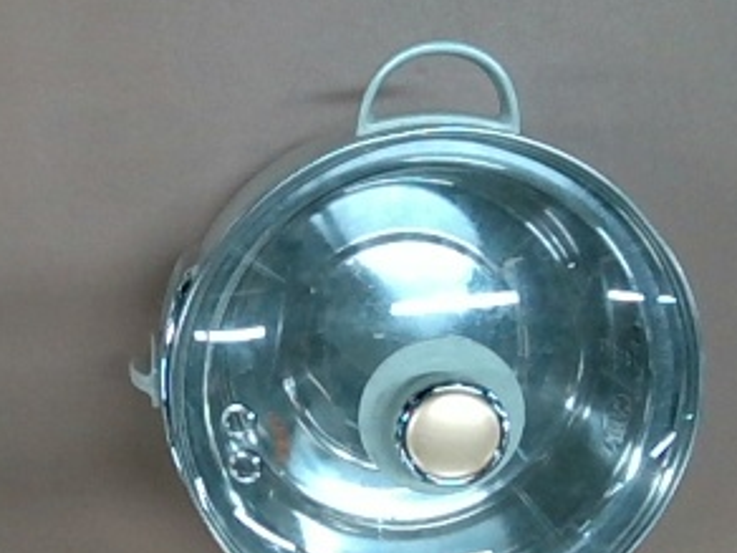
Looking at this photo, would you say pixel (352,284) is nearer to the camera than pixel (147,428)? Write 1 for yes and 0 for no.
1

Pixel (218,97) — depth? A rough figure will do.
55 centimetres

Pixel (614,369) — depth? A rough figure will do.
47 centimetres

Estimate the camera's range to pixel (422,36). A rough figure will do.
56 centimetres

